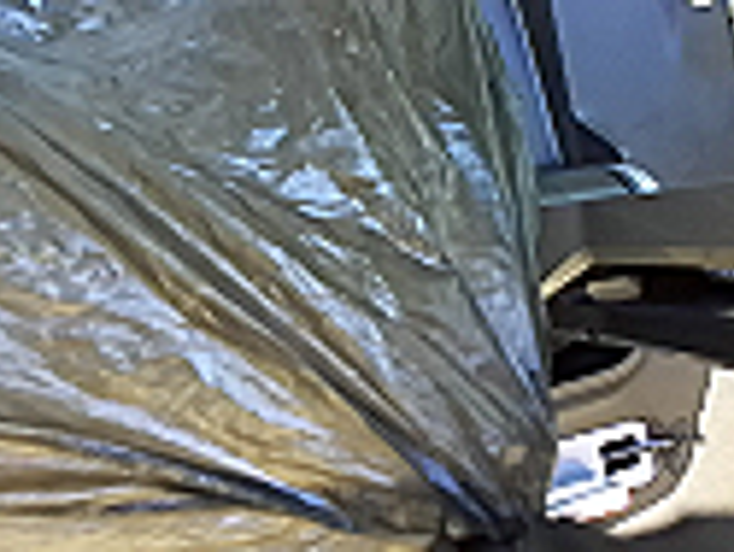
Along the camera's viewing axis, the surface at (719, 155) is 54 centimetres out.
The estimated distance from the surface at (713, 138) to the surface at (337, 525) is 59 centimetres.
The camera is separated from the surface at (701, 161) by 53 centimetres.
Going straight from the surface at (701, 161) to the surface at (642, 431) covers 28 centimetres.
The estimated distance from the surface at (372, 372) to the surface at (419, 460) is 2 centimetres.
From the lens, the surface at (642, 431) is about 48 centimetres away.
